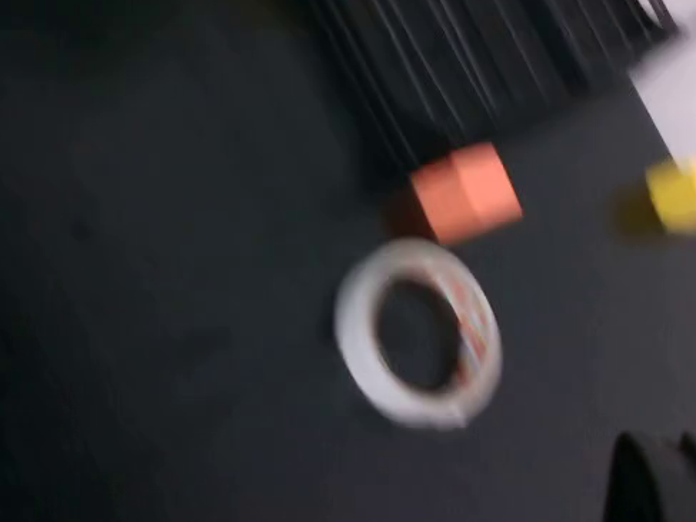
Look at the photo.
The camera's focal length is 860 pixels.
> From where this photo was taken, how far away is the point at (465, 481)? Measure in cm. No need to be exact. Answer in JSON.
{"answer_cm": 48}
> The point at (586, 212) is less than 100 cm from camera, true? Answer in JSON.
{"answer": true}
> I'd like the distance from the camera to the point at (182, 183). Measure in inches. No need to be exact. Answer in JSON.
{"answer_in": 17}
